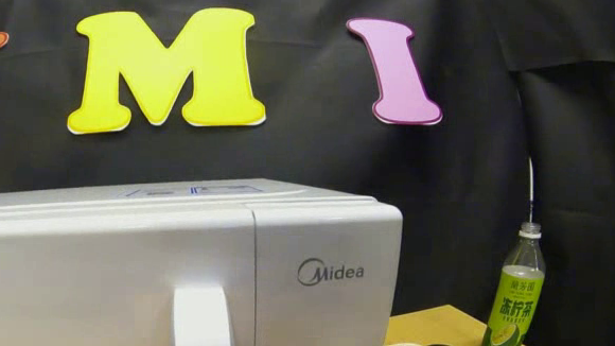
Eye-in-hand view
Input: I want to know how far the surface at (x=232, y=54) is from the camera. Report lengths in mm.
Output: 591
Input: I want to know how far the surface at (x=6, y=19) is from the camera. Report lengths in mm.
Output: 408
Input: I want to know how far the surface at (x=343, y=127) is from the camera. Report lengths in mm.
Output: 642
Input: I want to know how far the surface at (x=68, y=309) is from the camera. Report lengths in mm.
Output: 98
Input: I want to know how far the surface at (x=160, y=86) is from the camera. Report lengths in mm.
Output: 534
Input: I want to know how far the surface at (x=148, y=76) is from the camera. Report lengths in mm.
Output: 527
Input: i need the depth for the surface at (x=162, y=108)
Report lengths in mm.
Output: 532
